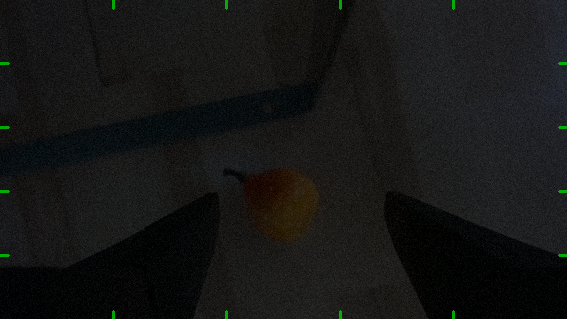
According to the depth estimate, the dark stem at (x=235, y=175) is 14.3 centimetres from the camera.
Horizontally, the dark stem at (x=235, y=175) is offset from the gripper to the left.
